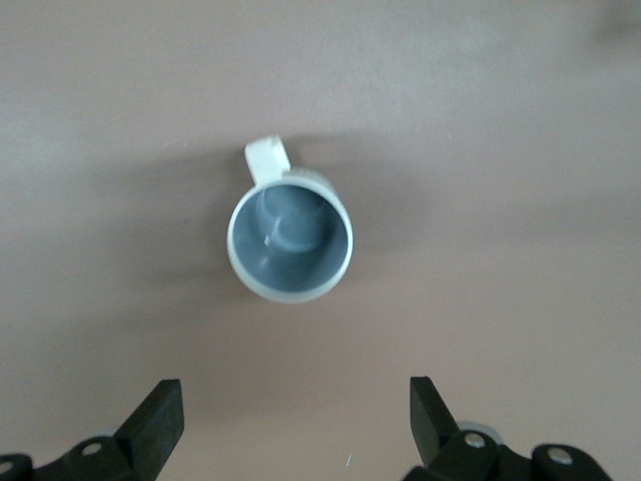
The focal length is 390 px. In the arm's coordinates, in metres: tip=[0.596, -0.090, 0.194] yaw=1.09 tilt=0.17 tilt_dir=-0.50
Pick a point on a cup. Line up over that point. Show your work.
Cup: pixel (290, 235)
Where the gripper would land: (306, 285)
Gap right in the picture ≈ -0.017 m
Gap up in the picture ≈ 0.009 m
Picture right, in the arm's axes = (cos(yaw), sin(yaw)) = (cos(1.09), sin(1.09)) = (0.462, 0.887)
Picture up, in the arm's axes = (-sin(yaw), cos(yaw)) = (-0.887, 0.462)
Move = gap right * picture right + gap up * picture up = -0.017 * (0.462, 0.887) + 0.009 * (-0.887, 0.462) = (-0.016, -0.011) m
New position = tip + move = (0.596, -0.090) + (-0.016, -0.011) = (0.580, -0.101) m
Length of the move = sqrt((-0.016)^2 + (-0.011)^2) = 0.019 m
Lined up to begin with (within 0.02 m)? 0.019 < 0.02, so yes
